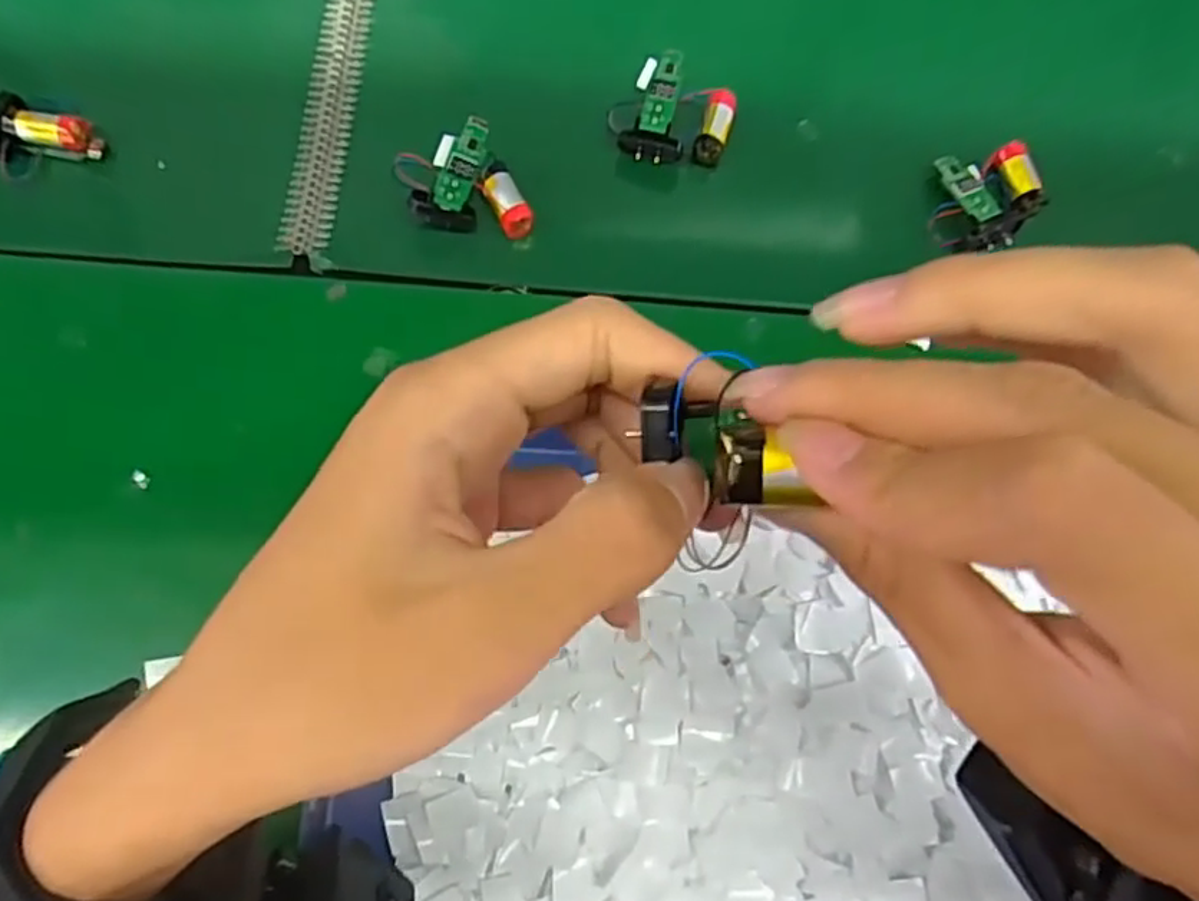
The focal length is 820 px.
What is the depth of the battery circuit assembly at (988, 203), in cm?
41.8
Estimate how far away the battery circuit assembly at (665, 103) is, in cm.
42.3
